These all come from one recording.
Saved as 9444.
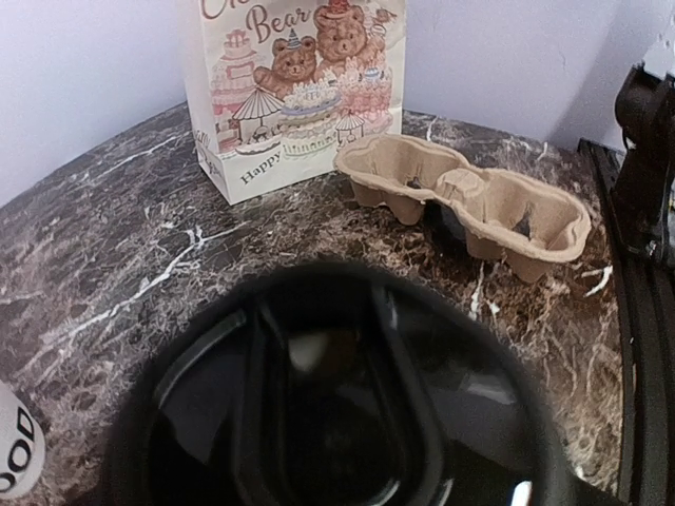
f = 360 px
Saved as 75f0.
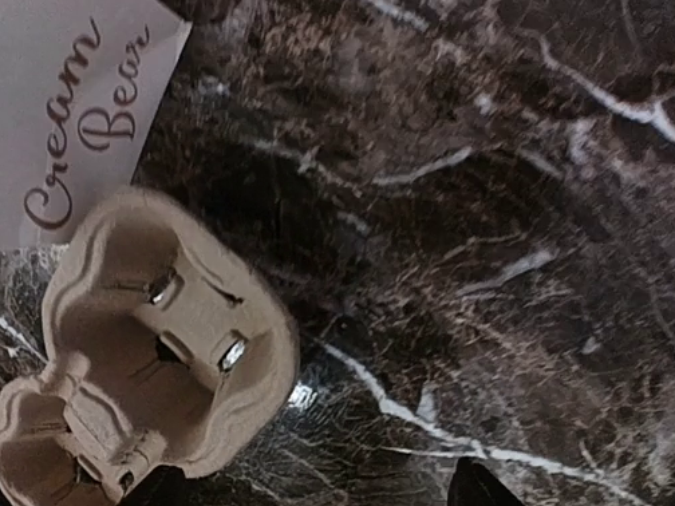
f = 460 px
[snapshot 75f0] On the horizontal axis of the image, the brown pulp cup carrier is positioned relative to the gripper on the left.
